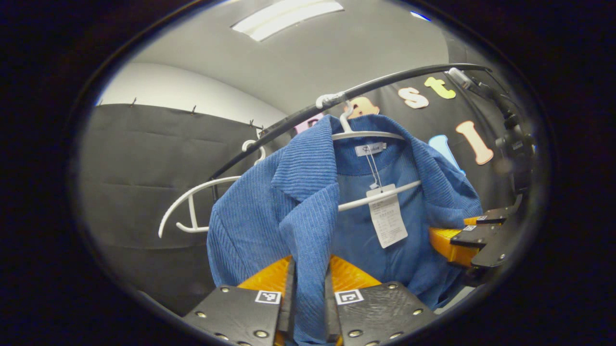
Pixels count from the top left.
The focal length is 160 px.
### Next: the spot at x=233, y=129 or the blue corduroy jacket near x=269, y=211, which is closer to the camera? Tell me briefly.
The blue corduroy jacket near x=269, y=211 is the nearer one.

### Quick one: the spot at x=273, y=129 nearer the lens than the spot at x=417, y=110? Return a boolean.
True

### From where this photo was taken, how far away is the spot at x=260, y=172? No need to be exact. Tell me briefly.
It's 157 mm away.

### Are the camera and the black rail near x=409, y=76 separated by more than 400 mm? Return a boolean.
False

